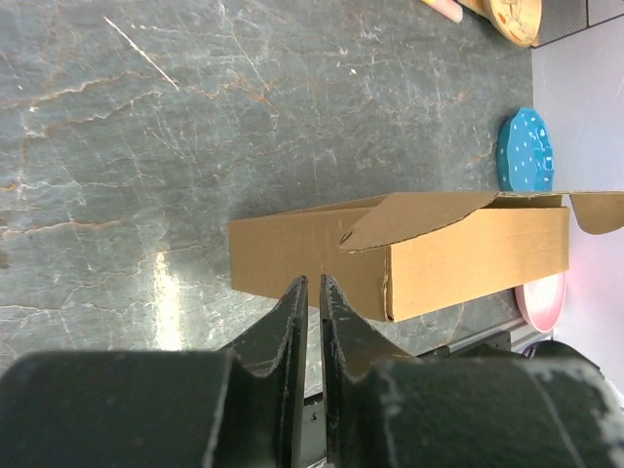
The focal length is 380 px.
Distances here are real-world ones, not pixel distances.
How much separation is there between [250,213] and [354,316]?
0.261m

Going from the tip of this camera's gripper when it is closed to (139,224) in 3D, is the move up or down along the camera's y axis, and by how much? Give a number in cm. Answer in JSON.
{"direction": "up", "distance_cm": 2.7}

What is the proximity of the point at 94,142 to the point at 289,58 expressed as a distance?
202mm

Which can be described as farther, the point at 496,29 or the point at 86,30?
the point at 496,29

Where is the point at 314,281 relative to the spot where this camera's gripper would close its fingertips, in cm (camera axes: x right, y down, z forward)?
(0.0, 1.0, 9.2)

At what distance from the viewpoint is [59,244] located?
0.257 m

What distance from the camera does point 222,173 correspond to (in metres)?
0.333

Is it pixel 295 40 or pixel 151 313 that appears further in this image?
pixel 295 40

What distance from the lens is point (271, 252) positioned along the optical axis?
279 mm

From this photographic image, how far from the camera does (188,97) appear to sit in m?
0.314

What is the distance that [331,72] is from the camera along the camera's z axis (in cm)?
41.3

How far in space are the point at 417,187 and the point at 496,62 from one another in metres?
0.328

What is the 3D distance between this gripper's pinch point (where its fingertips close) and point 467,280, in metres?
0.136

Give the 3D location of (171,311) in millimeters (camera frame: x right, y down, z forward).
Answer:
(-117, 61, 304)

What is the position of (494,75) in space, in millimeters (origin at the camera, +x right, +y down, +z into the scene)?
(303, -273, 647)

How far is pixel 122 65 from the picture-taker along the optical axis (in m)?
0.282

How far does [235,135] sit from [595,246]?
2.352ft

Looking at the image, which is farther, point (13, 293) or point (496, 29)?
point (496, 29)

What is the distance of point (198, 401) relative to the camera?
31mm

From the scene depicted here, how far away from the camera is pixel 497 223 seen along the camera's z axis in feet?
0.881

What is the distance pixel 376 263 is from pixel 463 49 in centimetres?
52.3

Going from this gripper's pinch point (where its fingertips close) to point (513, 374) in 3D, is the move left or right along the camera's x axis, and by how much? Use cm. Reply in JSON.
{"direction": "right", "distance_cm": 1.8}

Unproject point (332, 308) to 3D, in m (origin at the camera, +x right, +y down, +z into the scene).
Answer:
(0.004, 0.021, 0.107)

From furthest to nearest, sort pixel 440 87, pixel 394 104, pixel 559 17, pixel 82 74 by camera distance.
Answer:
pixel 559 17 > pixel 440 87 > pixel 394 104 > pixel 82 74

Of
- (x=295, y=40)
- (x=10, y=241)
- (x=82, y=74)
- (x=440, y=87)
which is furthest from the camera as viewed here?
(x=440, y=87)

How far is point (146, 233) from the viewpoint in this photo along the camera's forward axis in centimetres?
29.3

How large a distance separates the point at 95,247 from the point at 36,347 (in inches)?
2.91
